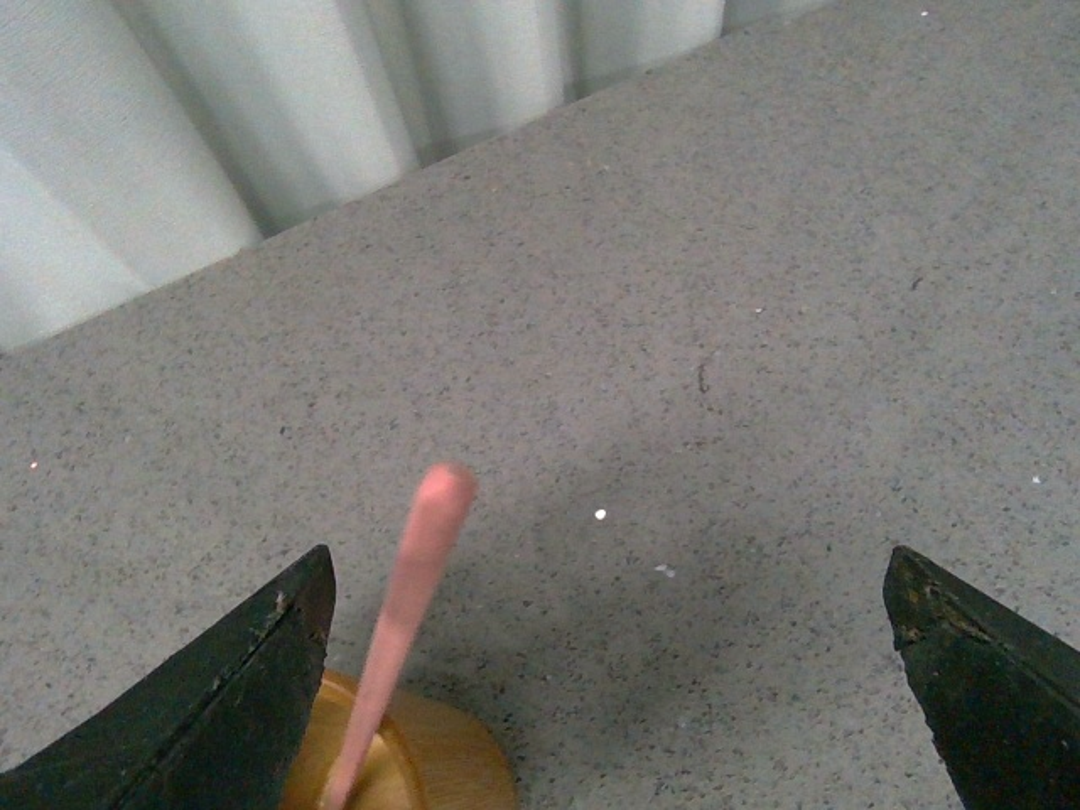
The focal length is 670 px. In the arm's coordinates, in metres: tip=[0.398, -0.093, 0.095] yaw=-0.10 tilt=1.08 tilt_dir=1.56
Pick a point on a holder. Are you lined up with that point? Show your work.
Holder: at (402, 765)
Spot straight below the gripper: (632, 723)
Gap right in the picture ≈ -0.050 m
Gap up in the picture ≈ -0.023 m
Picture right, in the arm's axes = (cos(yaw), sin(yaw)) = (cos(-0.10), sin(-0.10)) = (0.995, -0.100)
Picture up, in the arm's axes = (-sin(yaw), cos(yaw)) = (0.100, 0.995)
Move = gap right × picture right + gap up × picture up = -0.050 × (0.995, -0.100) + (-0.023) × (0.100, 0.995) = (-0.052, -0.018) m
Target = tip + move = (0.398, -0.093) + (-0.052, -0.018) = (0.346, -0.111) m
Distance to move = √((-0.052)² + (-0.018)²) = 0.055 m
Lined up (within 0.02 m)? 0.055 ≥ 0.02, so no
